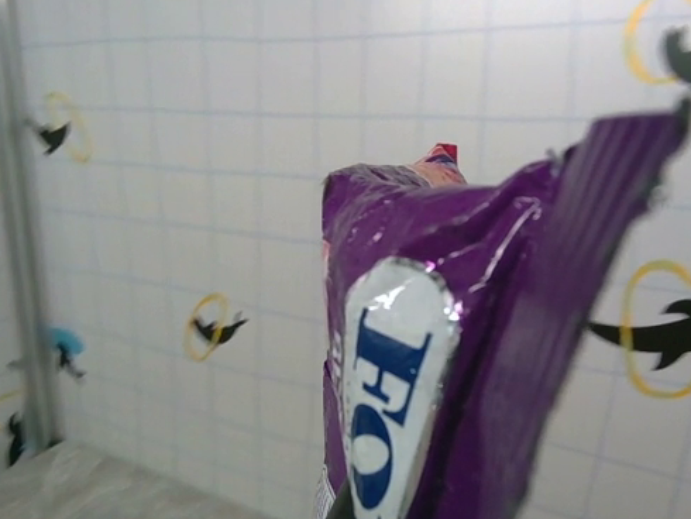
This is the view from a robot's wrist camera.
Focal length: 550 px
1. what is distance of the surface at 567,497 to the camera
Approx. 54.8 centimeters
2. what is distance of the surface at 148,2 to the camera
Approx. 68.4 centimeters
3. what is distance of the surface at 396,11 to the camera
Approx. 54.6 centimeters
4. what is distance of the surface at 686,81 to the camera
Approx. 44.3 centimeters
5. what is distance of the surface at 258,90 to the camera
Approx. 63.5 centimeters
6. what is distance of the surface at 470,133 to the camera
Approx. 53.4 centimeters
